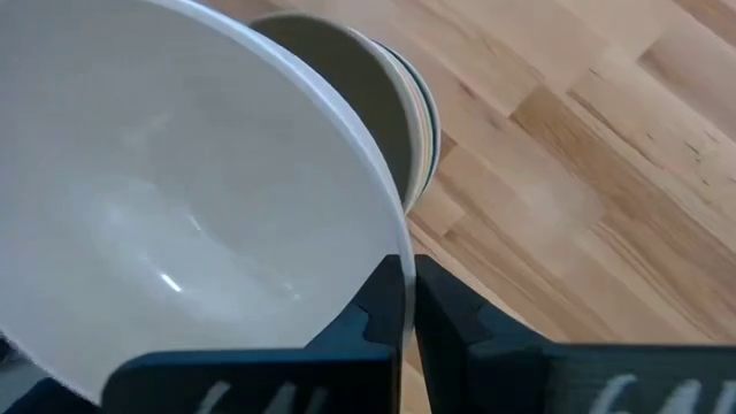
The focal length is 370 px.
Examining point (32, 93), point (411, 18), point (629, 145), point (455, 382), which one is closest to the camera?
point (455, 382)

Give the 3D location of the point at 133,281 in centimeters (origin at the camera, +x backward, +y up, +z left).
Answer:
(-15.2, -3.0, 9.9)

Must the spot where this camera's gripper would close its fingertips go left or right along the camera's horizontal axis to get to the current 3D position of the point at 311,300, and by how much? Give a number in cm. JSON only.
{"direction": "left", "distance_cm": 3.6}

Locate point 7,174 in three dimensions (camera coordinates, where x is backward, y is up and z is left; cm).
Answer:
(-12.2, 1.1, 12.1)

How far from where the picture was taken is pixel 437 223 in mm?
376

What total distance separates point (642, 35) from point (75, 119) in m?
0.363

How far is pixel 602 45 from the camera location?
0.297 metres

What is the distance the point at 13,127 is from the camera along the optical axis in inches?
4.65

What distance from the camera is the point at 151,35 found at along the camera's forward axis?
10.7cm

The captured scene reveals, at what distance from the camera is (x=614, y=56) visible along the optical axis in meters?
0.296

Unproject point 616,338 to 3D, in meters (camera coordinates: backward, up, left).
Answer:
(-0.350, -0.124, -0.228)

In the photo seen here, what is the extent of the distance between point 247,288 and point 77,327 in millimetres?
63

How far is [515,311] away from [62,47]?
383 millimetres

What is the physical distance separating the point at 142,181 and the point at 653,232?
1.227ft

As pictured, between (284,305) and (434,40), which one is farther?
(434,40)

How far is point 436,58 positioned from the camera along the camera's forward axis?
0.337 metres

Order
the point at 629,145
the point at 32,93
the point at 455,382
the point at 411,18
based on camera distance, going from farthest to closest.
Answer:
1. the point at 411,18
2. the point at 629,145
3. the point at 32,93
4. the point at 455,382

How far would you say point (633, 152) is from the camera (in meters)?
0.308

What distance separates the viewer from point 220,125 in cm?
13.1

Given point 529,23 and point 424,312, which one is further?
point 529,23

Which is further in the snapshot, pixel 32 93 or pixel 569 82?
pixel 569 82

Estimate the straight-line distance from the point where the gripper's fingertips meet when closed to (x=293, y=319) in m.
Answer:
0.065

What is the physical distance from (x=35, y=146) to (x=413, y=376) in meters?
0.407

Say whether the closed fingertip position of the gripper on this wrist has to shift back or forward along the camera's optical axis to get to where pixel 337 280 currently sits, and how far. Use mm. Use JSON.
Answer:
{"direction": "forward", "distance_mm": 27}

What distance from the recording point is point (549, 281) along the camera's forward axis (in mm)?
355

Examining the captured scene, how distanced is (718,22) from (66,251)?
419mm

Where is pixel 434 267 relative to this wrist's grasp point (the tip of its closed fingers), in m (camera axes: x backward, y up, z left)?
(0.013, 0.003, -0.005)
